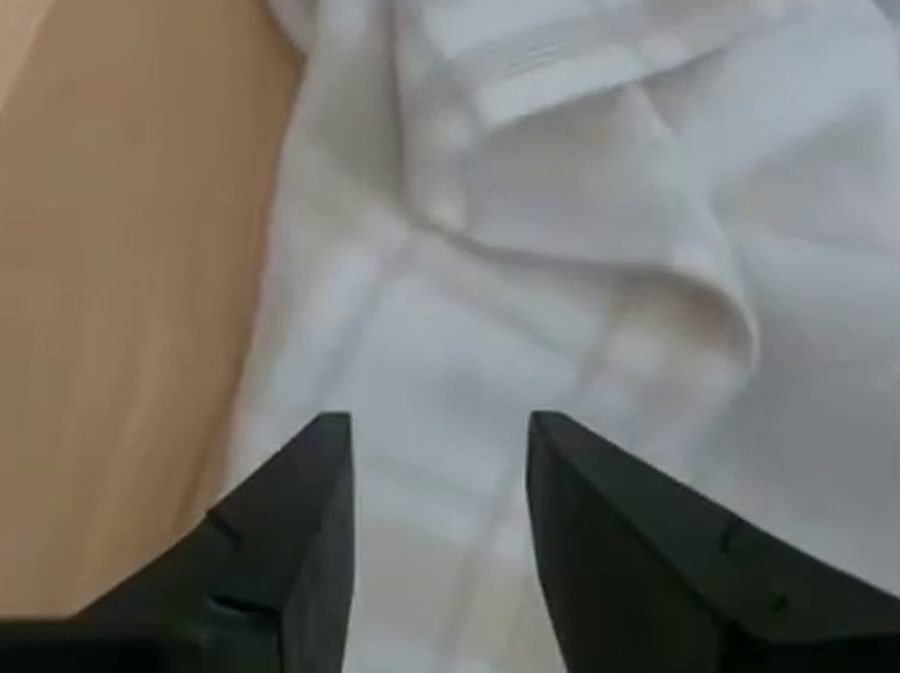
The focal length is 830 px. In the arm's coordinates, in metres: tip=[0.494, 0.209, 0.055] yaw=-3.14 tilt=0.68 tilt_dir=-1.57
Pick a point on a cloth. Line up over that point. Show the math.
Cloth: pixel (727, 187)
Spot straight below the gripper: (419, 485)
Gap right in the image ≈ 0.064 m
Gap up in the image ≈ 0.059 m
Image right, in the arm's axes = (cos(yaw), sin(yaw)) = (cos(-3.14), sin(-3.14)) = (-1.000, -0.002)
Image up, in the arm's axes = (-sin(yaw), cos(yaw)) = (0.002, -1.000)
Move = gap right × image right + gap up × image up = 0.064 × (-1.000, -0.002) + 0.059 × (0.002, -1.000) = (-0.064, -0.059) m
New position = tip + move = (0.494, 0.209) + (-0.064, -0.059) = (0.430, 0.150) m
Distance to move = √((-0.064)² + (-0.059)²) = 0.087 m
Lined up before the move (within 0.02 m)? 0.087 ≥ 0.02, so no
